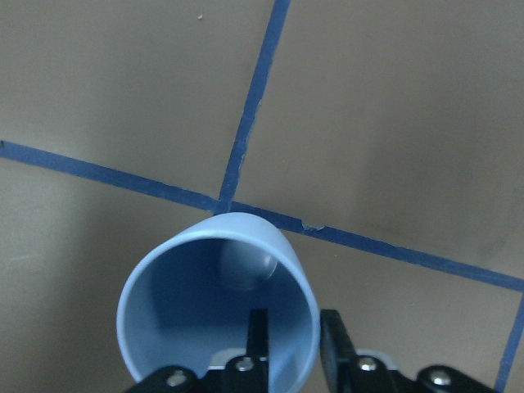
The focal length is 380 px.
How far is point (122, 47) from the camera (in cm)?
23.5
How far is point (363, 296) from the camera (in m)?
0.270
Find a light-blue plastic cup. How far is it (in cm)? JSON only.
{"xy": [181, 327], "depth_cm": 17.8}
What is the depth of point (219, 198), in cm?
25.0
